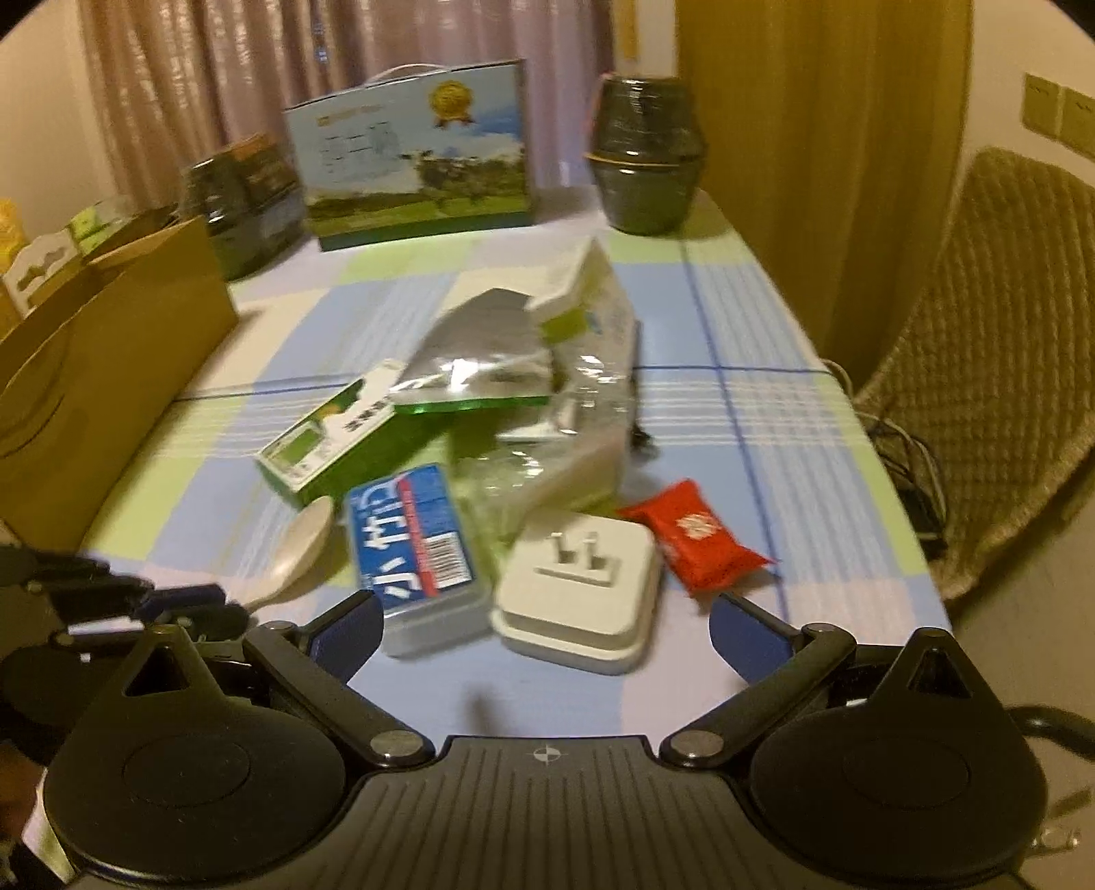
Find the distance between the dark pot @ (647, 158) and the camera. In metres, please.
Approx. 0.428 m.

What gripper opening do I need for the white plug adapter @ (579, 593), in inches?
Approx. 2.6 in.

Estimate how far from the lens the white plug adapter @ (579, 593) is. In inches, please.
Approx. 7.7 in.

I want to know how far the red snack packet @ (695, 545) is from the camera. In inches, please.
Approx. 8.4 in.

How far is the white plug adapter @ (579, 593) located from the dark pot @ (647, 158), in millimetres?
Approx. 435 mm.

